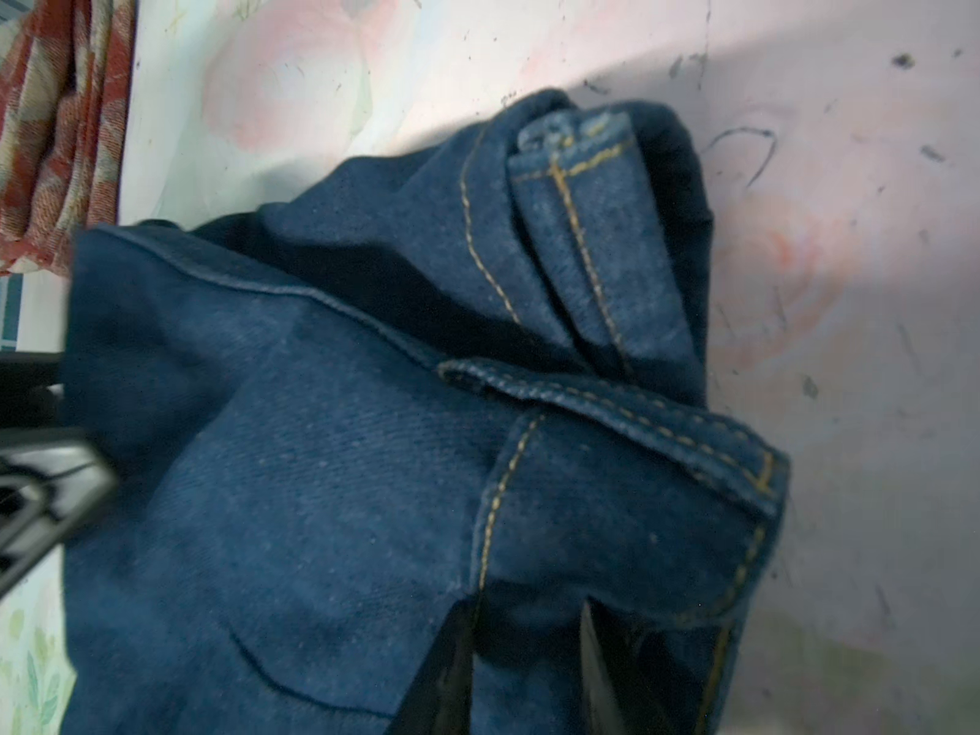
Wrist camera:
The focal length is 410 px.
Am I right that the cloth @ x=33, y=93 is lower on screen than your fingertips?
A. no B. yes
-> A
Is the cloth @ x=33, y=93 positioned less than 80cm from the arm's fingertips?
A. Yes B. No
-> A
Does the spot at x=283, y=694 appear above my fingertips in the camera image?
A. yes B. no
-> B
